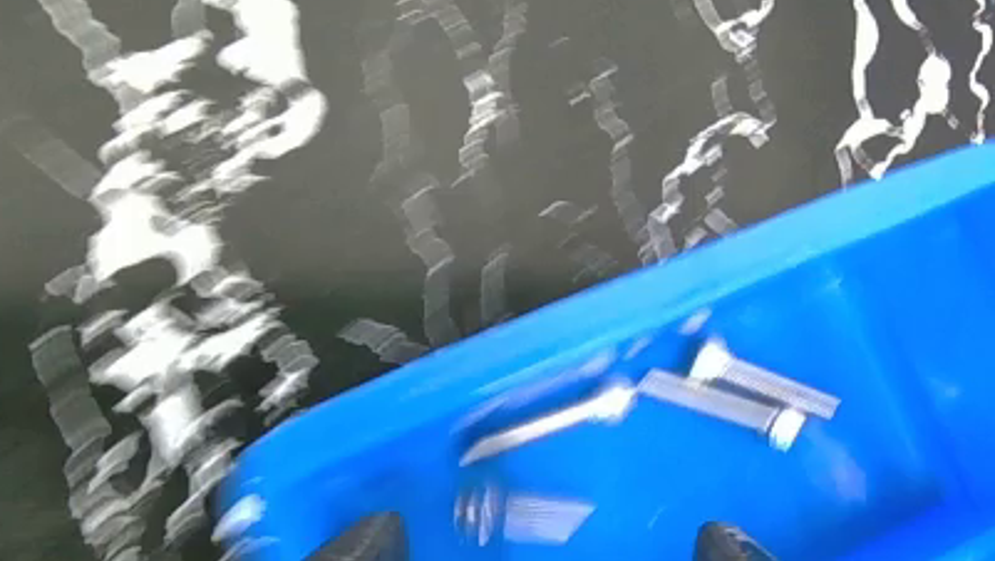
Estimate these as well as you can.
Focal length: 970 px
If the screw near x=715, y=366 must end up exactly halfway across the photo, which way does it travel, right or left?
Answer:
Left
Is the bright blue rectangular plastic tray near x=991, y=502 farther from the right or left edge of the photo?
Answer:
Left
Would the centre of the photo get closer to the screw near x=715, y=366 if the screw near x=715, y=366 were nudged slightly rightward?
Answer:
No
